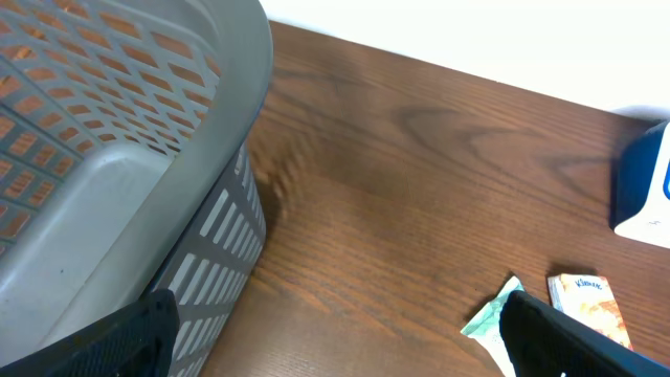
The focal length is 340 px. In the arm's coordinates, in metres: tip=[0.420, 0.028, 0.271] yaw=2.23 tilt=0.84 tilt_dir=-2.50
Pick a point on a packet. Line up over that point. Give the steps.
Packet: at (483, 328)
Spot straight below the gripper: (327, 321)
Error right in the picture ≈ 0.163 m
Error up in the picture ≈ -0.005 m
Picture right, in the arm's axes = (cos(yaw), sin(yaw)) = (cos(2.23), sin(2.23)) = (-0.612, 0.790)
Picture up, in the arm's axes = (-sin(yaw), cos(yaw)) = (-0.790, -0.612)
Move = error right × picture right + error up × picture up = 0.163 × (-0.612, 0.790) + (-0.005) × (-0.790, -0.612) = (-0.096, 0.132) m
Goal = tip + move = (0.420, 0.028) + (-0.096, 0.132) = (0.324, 0.160) m
Length of the move = √((-0.096)² + 0.132²) = 0.163 m
Lined up before moving (within 0.02 m)? 0.163 ≥ 0.02, so no
